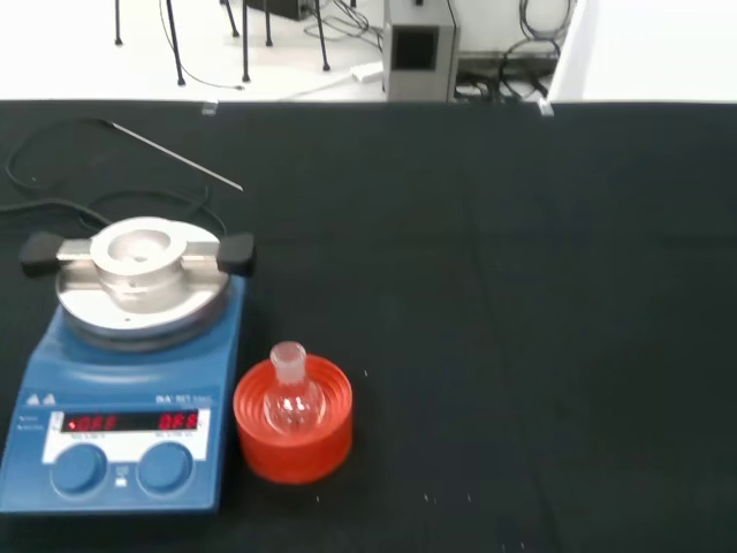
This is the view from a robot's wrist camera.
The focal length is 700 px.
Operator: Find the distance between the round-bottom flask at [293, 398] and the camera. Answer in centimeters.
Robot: Roughly 55.2 cm from the viewpoint.
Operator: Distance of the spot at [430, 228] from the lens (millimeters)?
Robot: About 825 mm.
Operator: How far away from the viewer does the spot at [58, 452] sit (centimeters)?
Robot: Approximately 52.9 cm.
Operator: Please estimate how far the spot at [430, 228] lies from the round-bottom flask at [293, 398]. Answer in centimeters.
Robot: Best guess: 33.9 cm.
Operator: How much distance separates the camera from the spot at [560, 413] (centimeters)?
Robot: Looks like 62.2 cm.
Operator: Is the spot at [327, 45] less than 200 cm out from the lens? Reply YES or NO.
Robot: NO
